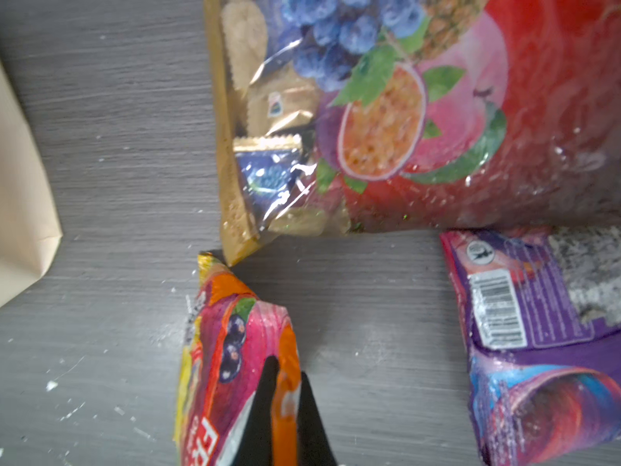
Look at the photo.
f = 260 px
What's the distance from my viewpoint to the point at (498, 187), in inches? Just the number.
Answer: 4.2
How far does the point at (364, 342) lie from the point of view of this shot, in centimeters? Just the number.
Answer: 17.5
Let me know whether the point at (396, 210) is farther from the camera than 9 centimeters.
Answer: Yes.
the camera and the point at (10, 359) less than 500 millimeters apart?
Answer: Yes.
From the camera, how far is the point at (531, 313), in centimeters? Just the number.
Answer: 12.8
